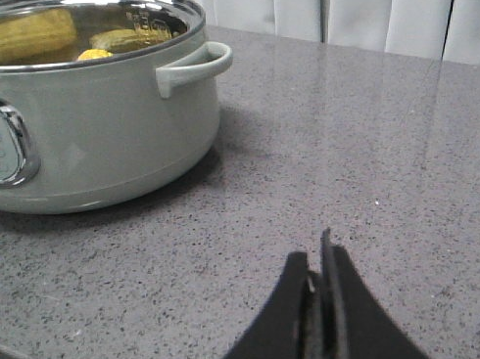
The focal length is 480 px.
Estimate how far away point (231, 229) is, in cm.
39.2
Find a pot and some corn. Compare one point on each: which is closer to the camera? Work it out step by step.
Pot: at (98, 132), depth: about 35.3 cm
Corn: at (45, 31), depth: about 49.9 cm
Compare the depths: 35.3 < 49.9
Answer: pot
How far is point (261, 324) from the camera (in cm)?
8.2
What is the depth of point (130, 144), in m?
0.371
